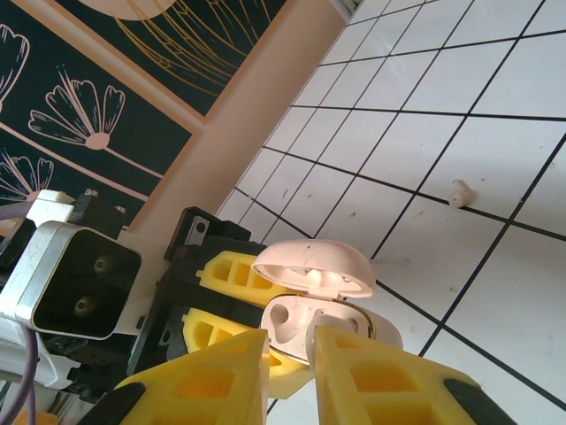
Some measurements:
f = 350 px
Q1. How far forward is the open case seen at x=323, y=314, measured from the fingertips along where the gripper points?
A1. 2.9 centimetres.

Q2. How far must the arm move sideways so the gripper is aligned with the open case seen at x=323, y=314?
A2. 1.2 centimetres right.

